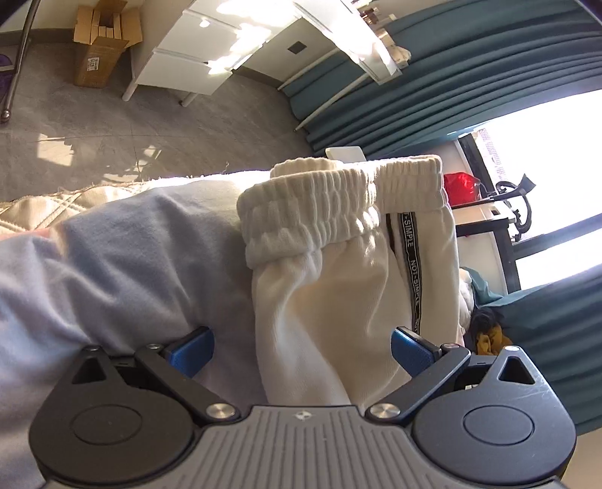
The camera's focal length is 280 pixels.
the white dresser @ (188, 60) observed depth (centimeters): 77
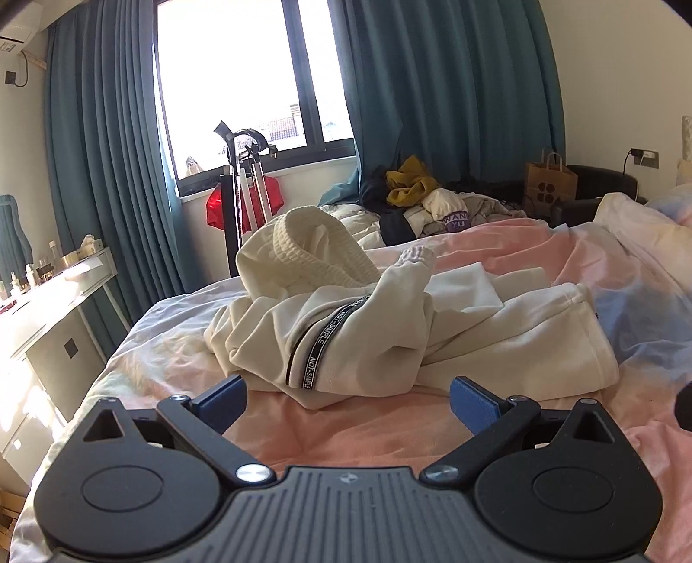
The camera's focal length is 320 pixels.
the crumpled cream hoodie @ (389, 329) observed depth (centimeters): 35
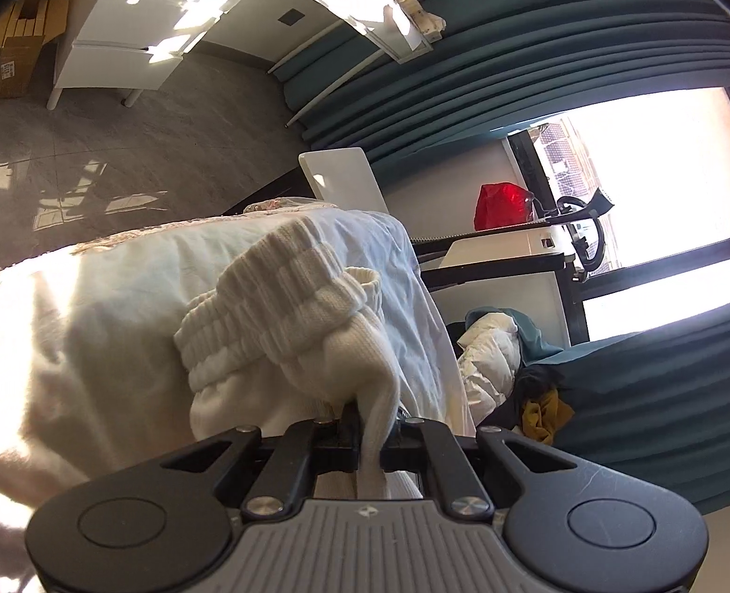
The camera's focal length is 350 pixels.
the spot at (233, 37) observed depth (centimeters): 124
